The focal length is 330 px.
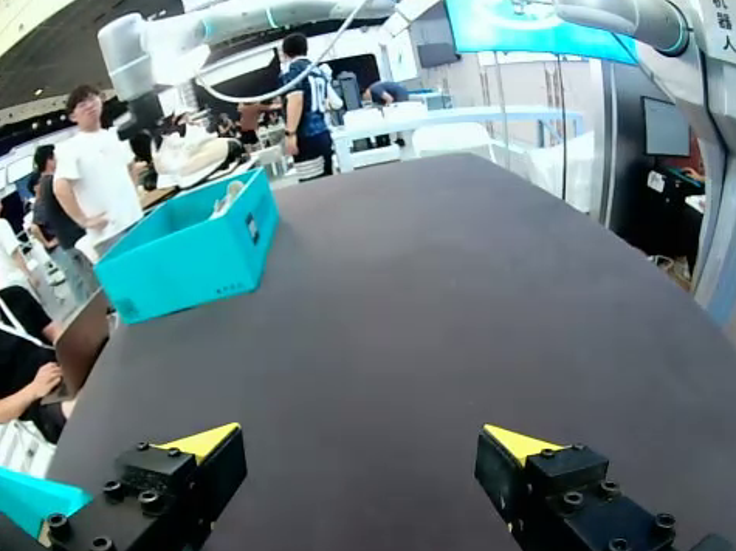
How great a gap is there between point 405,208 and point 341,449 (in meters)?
0.544

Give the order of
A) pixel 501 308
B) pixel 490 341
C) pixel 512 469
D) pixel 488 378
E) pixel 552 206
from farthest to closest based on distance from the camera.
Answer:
1. pixel 552 206
2. pixel 501 308
3. pixel 490 341
4. pixel 488 378
5. pixel 512 469

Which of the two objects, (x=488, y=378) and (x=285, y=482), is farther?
(x=488, y=378)

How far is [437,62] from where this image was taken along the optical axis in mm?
5111

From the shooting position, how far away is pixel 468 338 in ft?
1.144

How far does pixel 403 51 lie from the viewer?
19.223 feet

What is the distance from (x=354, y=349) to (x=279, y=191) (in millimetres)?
820

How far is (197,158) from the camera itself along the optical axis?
52.2cm

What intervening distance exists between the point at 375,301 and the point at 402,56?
7358mm

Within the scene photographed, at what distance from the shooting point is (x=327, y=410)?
298mm

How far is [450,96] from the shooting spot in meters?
5.442

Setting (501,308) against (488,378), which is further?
(501,308)

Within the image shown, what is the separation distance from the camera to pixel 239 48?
496.1 cm

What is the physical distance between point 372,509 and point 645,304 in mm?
415

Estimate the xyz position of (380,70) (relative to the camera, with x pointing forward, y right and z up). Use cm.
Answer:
(605.3, 27.8, 442.5)

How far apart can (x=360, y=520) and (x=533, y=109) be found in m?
2.738

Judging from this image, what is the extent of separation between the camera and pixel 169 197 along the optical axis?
1.925 m

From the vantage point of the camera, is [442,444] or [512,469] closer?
[512,469]

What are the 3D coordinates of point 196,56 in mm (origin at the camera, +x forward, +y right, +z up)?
(3837, -2680, 3586)

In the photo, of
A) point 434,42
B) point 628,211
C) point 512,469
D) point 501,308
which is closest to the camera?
point 512,469

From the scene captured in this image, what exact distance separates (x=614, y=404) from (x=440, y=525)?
0.648 ft

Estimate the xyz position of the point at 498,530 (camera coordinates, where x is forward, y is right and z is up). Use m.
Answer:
(0.171, 0.097, -0.182)

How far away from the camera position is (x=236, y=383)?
348mm
